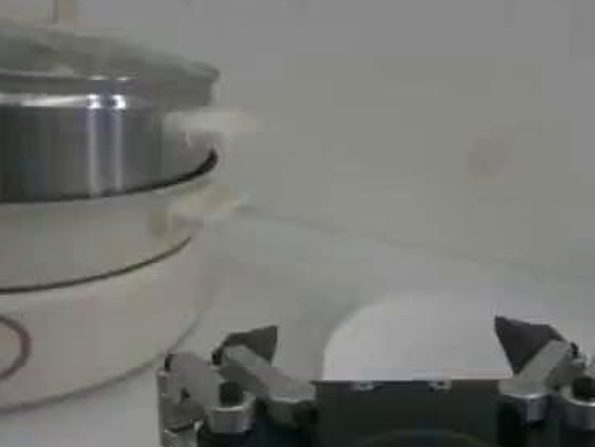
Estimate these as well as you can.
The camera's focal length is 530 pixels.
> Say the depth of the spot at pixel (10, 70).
0.305 metres
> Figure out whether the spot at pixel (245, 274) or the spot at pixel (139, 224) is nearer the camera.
the spot at pixel (139, 224)
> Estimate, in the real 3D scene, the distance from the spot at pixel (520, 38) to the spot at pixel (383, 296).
0.349 metres
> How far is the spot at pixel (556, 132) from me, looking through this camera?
0.621 metres
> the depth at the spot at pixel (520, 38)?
0.605 metres
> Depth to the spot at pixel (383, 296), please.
0.577 metres
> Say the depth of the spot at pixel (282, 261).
0.643 metres
